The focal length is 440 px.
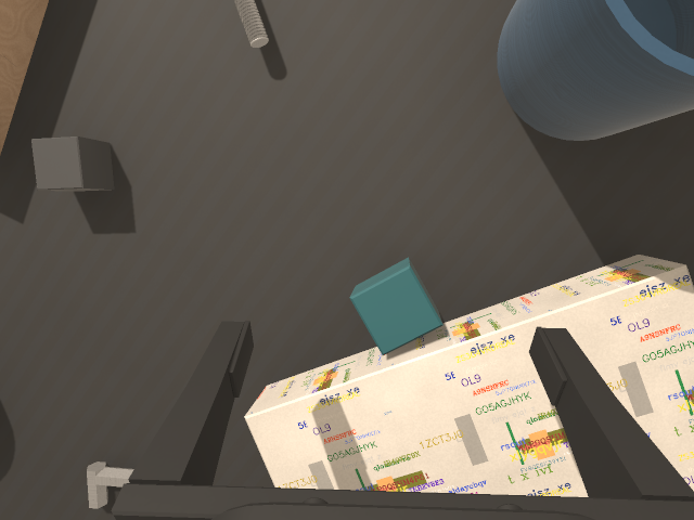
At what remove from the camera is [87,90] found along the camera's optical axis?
20.2cm

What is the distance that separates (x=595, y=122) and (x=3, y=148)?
25.3cm

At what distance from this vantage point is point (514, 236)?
18.8 cm

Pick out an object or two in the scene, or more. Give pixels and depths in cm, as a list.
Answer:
- hex key (104, 479): 21.8 cm
- block (396, 307): 17.1 cm
- box (489, 393): 16.5 cm

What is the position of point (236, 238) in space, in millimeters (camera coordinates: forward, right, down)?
(202, -50, -10)

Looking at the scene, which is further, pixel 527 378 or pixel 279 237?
pixel 279 237

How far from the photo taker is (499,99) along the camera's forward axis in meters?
0.182

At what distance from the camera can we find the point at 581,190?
182 millimetres

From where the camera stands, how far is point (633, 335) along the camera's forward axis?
156 mm

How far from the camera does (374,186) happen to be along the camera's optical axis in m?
0.192

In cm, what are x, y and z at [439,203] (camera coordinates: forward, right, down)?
(19.0, 4.0, -2.4)

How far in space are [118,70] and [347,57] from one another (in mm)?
103

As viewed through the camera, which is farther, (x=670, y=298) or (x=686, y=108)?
(x=670, y=298)

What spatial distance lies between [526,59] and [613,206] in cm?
7.6

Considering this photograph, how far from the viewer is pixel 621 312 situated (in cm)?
15.6

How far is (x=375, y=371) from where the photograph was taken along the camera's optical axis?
0.559 ft

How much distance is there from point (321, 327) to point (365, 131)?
0.294 ft

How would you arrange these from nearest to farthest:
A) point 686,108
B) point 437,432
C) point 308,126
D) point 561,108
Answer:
point 686,108, point 561,108, point 437,432, point 308,126
